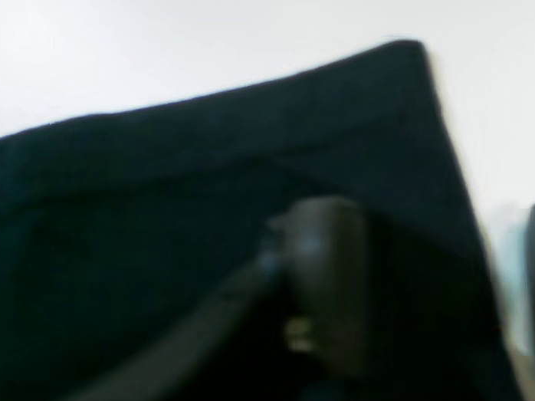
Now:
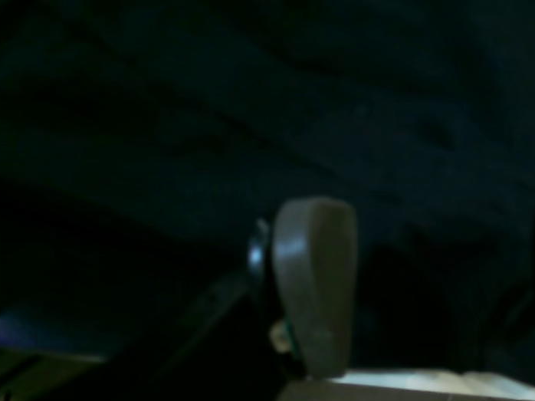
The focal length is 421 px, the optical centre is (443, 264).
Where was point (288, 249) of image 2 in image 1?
moved
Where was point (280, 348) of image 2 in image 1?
on the gripper
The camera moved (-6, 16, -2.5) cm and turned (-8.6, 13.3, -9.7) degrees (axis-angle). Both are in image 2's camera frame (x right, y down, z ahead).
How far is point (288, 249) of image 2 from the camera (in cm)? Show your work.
Match in image 1: it moved, so can't triangulate
Depth by eye: about 7.9 cm
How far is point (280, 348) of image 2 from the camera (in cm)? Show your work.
Match in image 1: it moves with the camera, so can't triangulate
Depth by eye: about 8.6 cm
